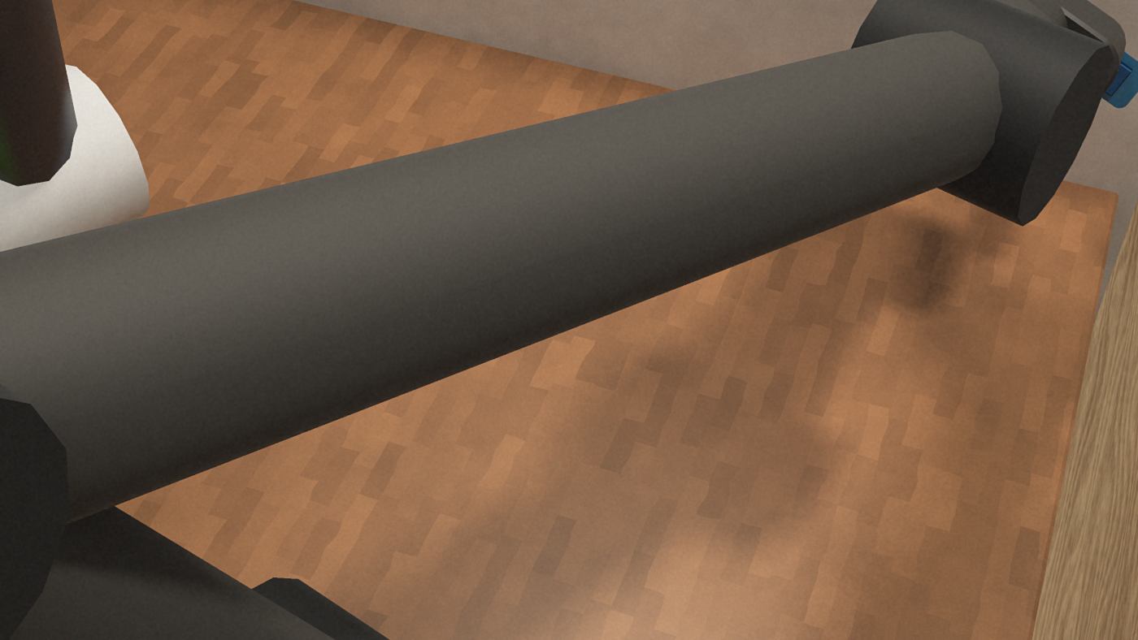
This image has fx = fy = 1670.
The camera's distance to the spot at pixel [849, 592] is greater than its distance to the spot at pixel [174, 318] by 41.6 centimeters.
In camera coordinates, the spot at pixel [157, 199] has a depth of 90.7 centimeters.
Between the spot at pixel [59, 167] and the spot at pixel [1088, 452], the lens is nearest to the spot at pixel [59, 167].
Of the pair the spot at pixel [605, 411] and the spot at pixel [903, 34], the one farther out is the spot at pixel [605, 411].
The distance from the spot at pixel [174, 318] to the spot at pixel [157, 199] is 60.8 centimeters.
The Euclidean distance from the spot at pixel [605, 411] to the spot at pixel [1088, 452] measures 109.8 centimeters.
